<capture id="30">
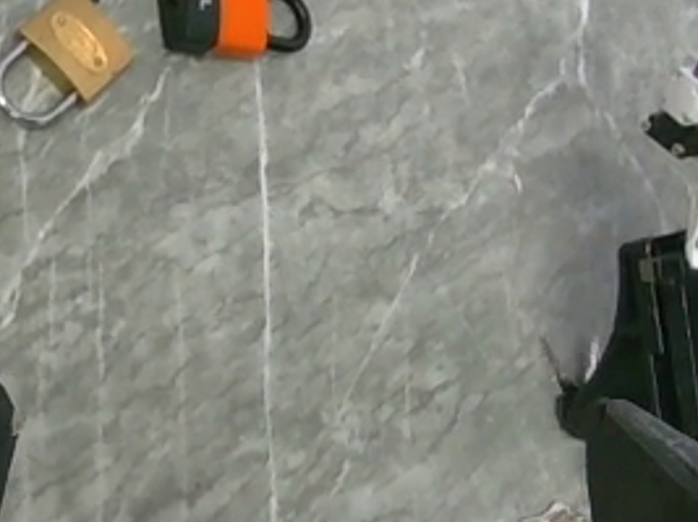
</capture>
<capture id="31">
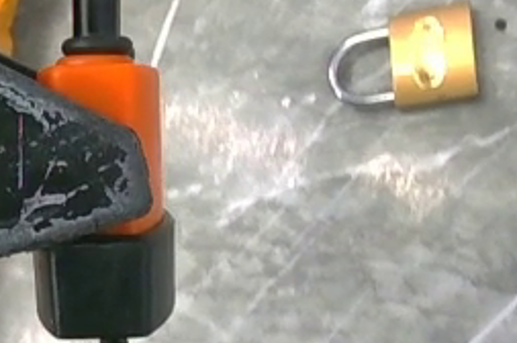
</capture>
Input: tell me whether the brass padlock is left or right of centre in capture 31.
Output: Right
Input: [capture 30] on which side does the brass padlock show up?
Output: Left
